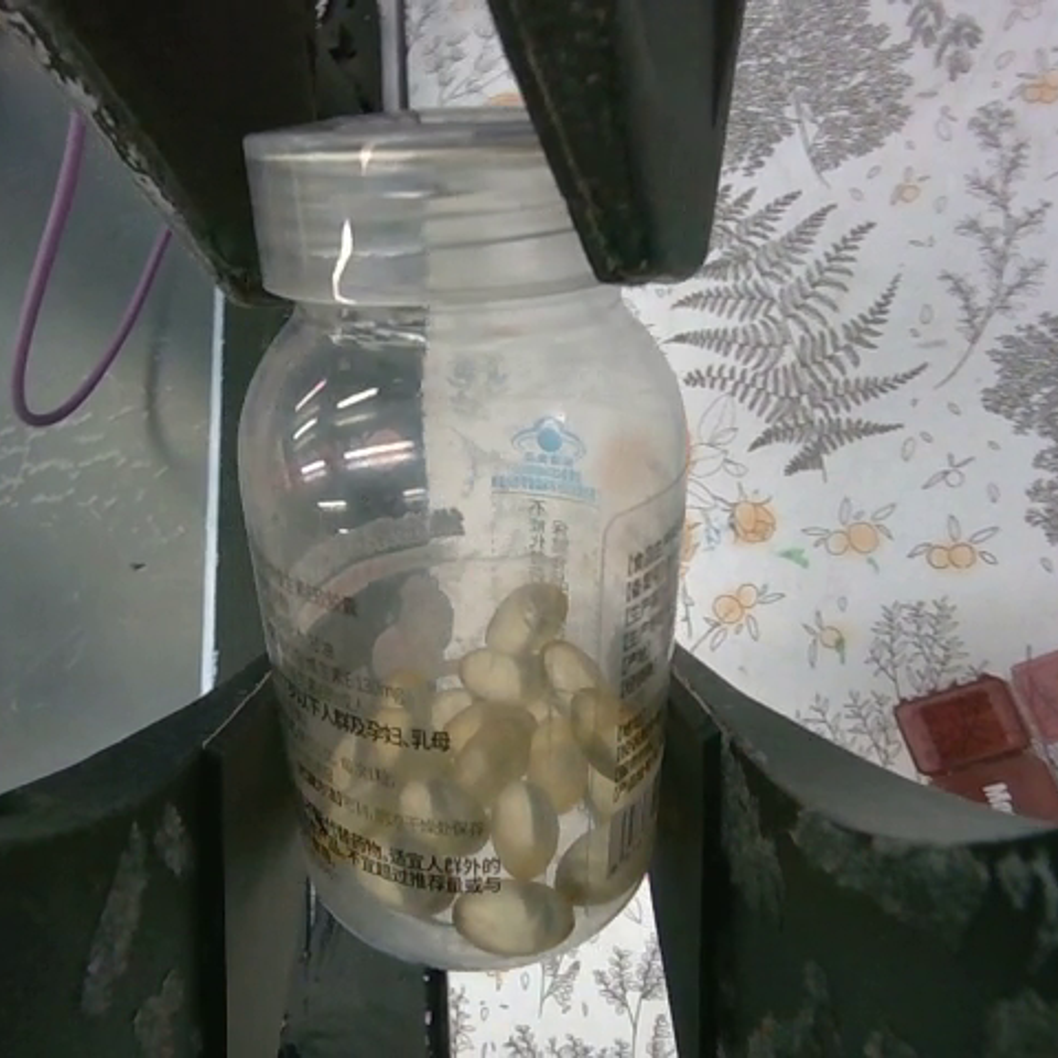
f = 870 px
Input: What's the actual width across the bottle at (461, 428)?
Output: I'd put it at 0.048m.
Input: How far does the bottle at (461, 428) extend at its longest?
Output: It comes to about 0.095m.
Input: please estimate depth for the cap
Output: 0.075m.
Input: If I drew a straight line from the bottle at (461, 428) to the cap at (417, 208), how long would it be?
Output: approx 0.020m
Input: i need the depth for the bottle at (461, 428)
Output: 0.083m, roughly.
